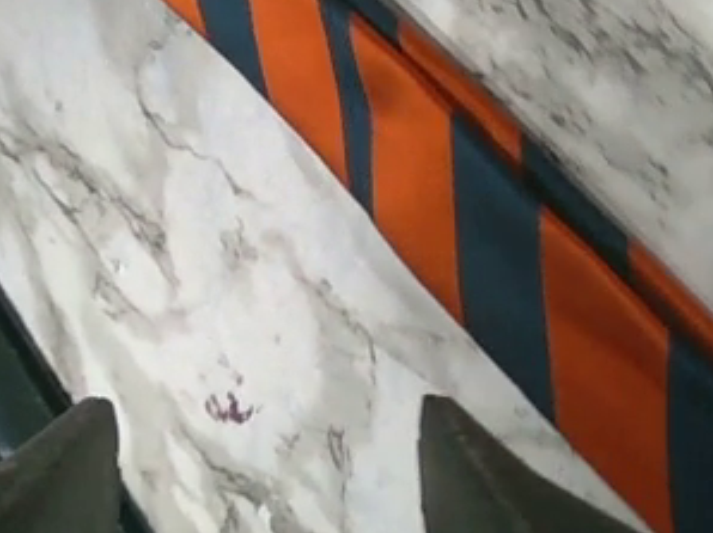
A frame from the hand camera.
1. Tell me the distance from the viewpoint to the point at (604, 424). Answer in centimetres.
17.2 centimetres, roughly.
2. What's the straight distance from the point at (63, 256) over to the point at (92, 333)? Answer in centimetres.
It's about 3.0 centimetres.
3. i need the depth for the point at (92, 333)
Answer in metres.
Somewhere near 0.342 metres.
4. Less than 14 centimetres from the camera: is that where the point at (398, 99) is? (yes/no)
no
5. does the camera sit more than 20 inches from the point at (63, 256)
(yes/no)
no
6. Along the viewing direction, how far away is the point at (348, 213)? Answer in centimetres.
The depth is 22.3 centimetres.
